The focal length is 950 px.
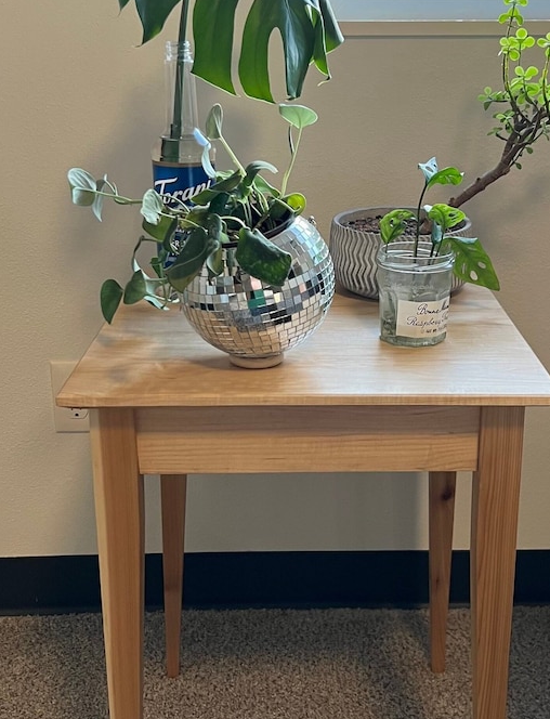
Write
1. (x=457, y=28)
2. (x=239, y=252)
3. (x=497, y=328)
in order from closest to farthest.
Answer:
(x=239, y=252)
(x=497, y=328)
(x=457, y=28)

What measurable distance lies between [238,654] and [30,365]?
55 centimetres

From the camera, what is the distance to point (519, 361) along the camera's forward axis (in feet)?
3.23

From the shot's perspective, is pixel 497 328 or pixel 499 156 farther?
pixel 499 156

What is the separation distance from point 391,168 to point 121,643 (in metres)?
0.76

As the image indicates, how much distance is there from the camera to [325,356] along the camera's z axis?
101cm

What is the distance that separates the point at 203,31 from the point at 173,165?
210mm

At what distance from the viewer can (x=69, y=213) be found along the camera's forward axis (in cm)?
139

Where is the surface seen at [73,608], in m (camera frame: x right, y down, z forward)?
(-0.34, 0.42, 1.59)

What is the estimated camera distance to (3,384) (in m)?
1.47

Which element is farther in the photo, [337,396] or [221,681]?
[221,681]

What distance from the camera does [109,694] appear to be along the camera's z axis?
101 cm

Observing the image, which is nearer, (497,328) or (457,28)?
(497,328)

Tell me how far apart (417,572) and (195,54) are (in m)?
0.96

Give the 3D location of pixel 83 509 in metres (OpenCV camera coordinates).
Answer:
(-0.31, 0.24, 1.54)

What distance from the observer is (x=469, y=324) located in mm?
1104

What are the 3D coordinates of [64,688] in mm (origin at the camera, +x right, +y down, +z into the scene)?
(-311, 485, 1396)

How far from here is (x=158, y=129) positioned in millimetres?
1349

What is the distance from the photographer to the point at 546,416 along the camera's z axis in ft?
4.87

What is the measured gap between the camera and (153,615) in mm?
1569

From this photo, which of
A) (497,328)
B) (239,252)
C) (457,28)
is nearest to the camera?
(239,252)

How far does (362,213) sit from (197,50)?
415 millimetres

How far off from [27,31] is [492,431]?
0.83 meters
